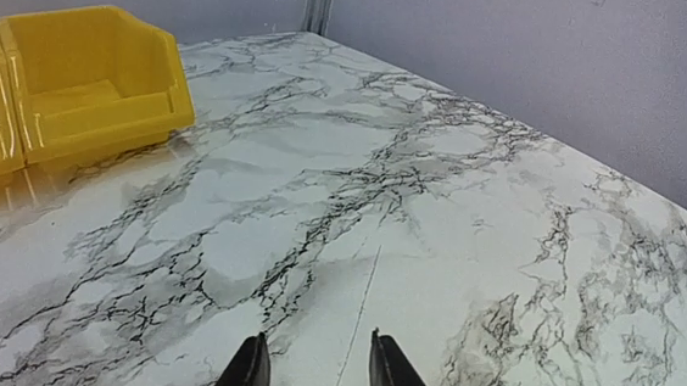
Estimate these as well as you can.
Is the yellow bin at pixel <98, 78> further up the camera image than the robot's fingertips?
Yes
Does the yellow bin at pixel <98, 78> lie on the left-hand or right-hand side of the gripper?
Left
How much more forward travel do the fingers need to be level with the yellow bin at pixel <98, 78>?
300 mm
